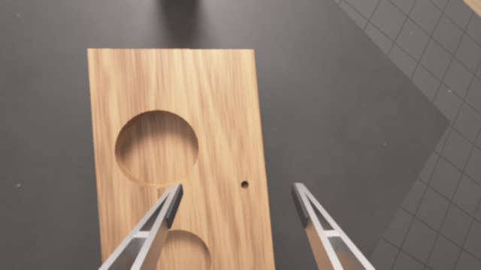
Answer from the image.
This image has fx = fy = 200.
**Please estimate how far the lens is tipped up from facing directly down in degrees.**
12°

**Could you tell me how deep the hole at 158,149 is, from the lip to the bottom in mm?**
14 millimeters

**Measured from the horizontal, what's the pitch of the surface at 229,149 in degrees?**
0°

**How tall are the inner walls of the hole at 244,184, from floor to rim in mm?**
10 millimeters

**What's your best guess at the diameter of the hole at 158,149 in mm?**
51 millimeters

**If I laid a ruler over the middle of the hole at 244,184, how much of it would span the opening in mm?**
6 millimeters

